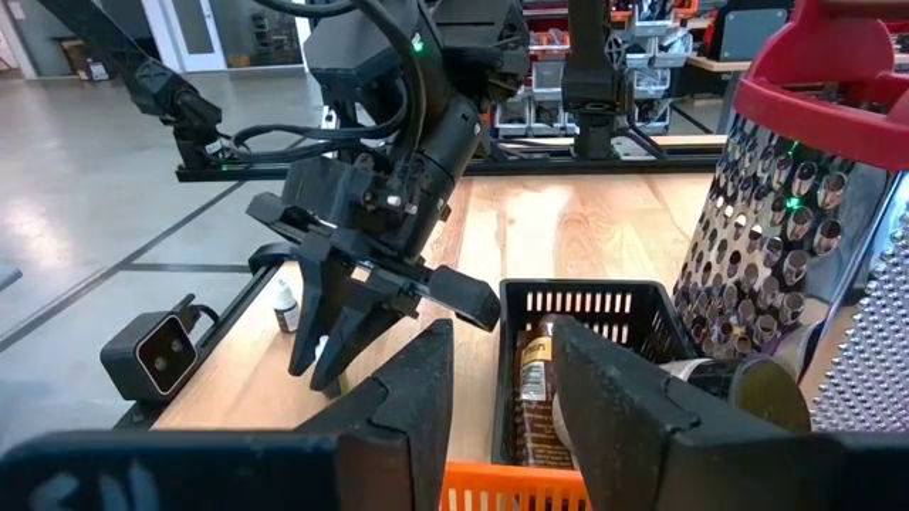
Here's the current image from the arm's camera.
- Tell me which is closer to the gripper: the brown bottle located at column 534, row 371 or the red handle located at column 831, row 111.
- The red handle
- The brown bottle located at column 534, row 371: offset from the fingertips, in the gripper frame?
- Right: 0.037 m, down: 0.109 m, forward: 0.144 m
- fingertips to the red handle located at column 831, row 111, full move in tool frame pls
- Right: 0.129 m, up: 0.047 m, forward: 0.081 m
